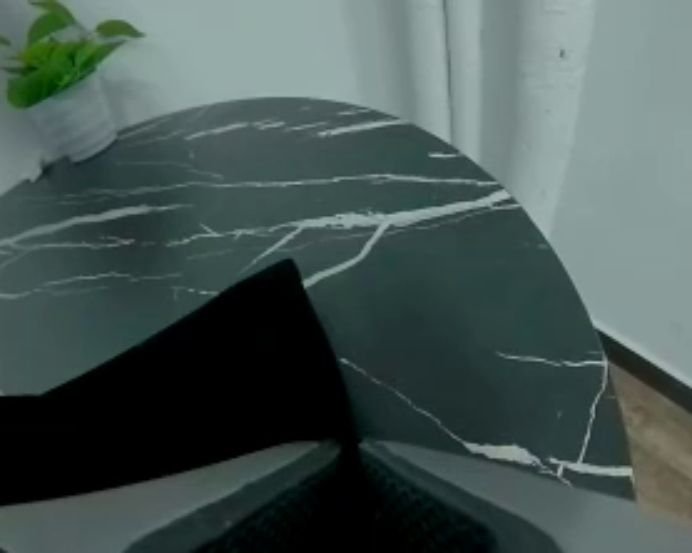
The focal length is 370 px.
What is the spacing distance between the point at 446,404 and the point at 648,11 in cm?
59.1

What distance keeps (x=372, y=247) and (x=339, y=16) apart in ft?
2.233

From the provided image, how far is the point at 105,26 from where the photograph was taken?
1.371 feet

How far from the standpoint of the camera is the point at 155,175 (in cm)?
35.1

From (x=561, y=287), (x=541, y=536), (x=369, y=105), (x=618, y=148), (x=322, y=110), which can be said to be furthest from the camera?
(x=369, y=105)

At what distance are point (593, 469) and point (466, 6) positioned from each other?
492 millimetres

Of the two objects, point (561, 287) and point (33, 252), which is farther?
point (33, 252)

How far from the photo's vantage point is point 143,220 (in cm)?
29.3

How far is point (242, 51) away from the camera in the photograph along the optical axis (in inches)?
23.33

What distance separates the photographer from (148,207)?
305 mm

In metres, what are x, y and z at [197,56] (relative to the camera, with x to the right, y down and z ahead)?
(-0.251, -0.369, 0.553)

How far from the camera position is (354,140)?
0.312 meters

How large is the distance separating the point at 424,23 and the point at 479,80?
0.107 metres

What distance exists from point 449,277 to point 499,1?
1.253 feet

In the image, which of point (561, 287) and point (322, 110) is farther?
point (322, 110)

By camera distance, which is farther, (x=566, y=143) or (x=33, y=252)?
(x=566, y=143)

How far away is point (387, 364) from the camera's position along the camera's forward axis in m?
0.162

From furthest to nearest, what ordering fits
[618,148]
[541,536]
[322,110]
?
[618,148] → [322,110] → [541,536]

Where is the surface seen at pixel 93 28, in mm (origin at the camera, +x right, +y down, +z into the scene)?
(-377, -364, 433)

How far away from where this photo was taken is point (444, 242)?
0.206 metres

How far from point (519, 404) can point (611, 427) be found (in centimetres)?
3.7

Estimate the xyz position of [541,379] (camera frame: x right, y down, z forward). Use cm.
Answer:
(8.0, 4.3, 14.0)

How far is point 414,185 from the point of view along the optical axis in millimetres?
250
